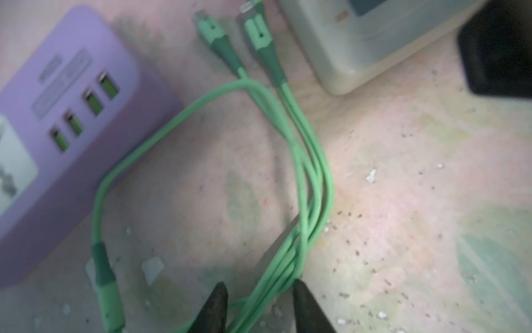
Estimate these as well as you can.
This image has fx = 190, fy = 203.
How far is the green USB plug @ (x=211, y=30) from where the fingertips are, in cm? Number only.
12.7
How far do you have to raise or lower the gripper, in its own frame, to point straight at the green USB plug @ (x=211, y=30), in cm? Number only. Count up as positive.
10.9
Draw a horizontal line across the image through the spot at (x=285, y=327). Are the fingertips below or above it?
above
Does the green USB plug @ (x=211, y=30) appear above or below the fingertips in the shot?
above
